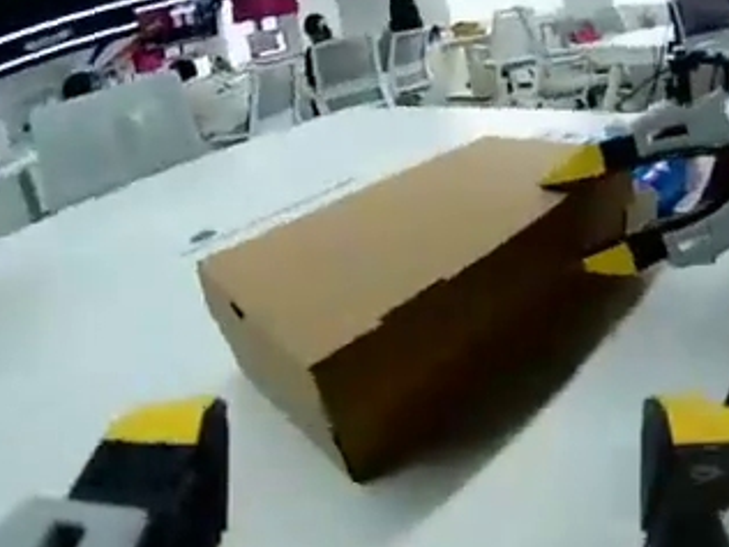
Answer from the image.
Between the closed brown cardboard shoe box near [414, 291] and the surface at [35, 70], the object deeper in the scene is the surface at [35, 70].
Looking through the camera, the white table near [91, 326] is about four hundred fifty-eight millimetres away.
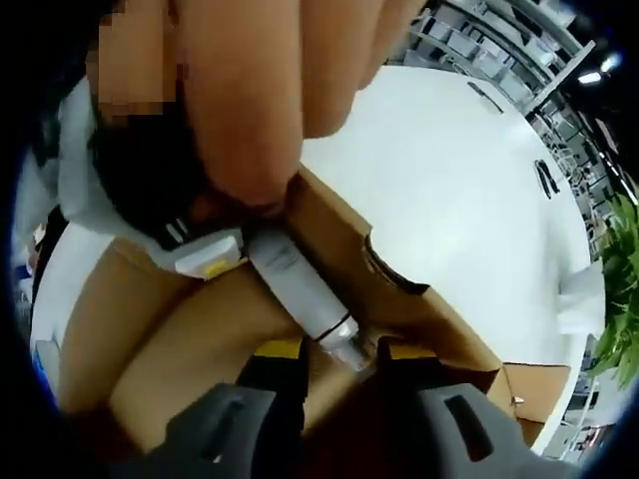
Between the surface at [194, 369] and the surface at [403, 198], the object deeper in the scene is the surface at [403, 198].
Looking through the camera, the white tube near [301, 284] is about one hundred thirteen millimetres away.
